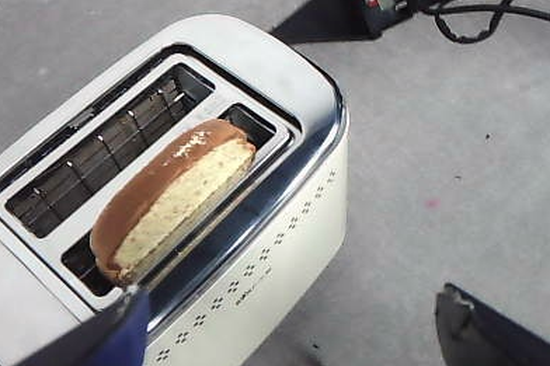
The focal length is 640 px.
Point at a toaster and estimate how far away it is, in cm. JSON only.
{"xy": [10, 265], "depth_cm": 35.2}
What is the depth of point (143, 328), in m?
0.12
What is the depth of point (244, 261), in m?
0.36
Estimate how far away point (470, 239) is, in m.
0.54
